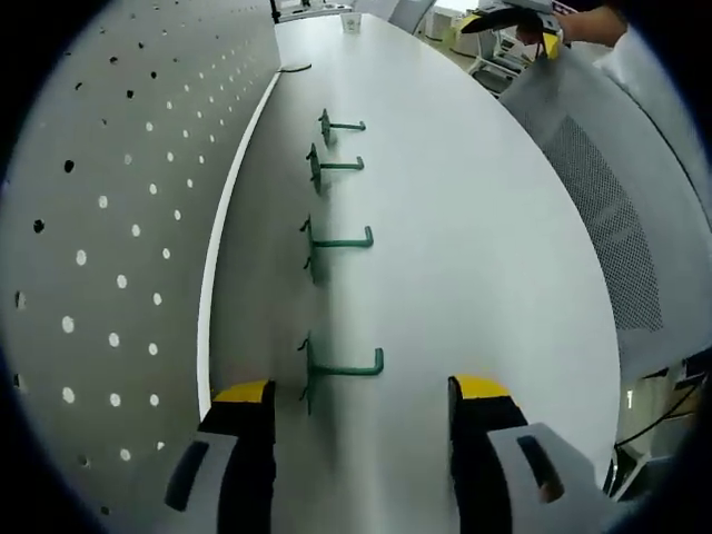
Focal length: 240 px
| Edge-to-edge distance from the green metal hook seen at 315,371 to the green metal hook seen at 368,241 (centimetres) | 3.3 centimetres |
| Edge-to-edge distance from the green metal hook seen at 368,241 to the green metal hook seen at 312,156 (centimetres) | 3.0 centimetres |
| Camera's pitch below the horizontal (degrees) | 67° |
